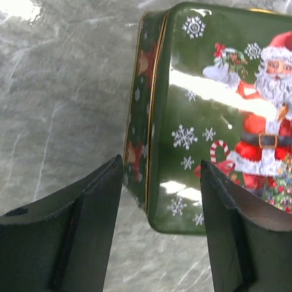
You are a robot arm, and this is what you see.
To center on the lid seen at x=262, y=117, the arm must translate right.
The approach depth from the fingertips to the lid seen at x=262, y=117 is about 2.0 inches.
